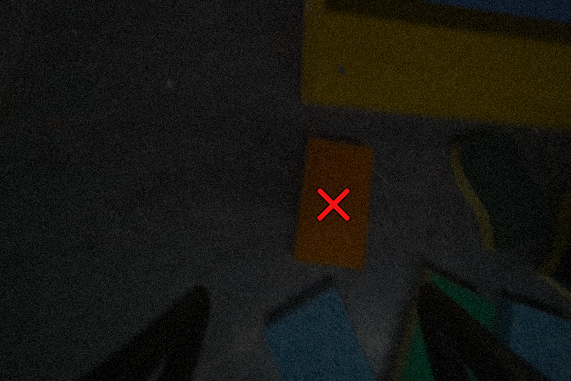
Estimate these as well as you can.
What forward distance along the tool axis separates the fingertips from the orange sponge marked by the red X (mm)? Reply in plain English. Still 118 mm.
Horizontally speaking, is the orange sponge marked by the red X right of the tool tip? Yes
